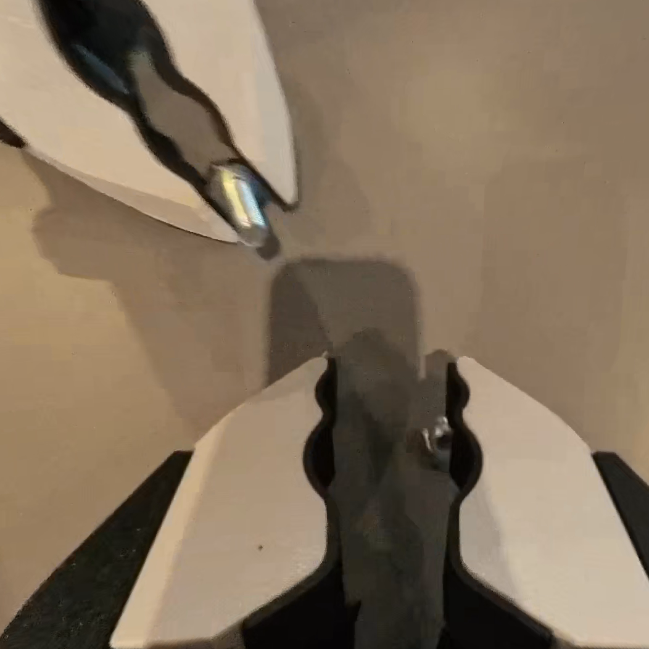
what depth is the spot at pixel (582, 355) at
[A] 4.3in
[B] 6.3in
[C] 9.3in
[B]
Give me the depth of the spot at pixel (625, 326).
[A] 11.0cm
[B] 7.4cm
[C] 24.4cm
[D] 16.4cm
[D]
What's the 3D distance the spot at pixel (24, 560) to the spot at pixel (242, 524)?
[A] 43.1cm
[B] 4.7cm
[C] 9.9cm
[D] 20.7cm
[C]
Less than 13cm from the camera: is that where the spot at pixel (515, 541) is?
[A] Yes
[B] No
[A]
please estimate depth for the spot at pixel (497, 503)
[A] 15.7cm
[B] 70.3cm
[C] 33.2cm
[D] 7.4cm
[D]
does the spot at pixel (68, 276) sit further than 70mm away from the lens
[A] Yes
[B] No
[A]
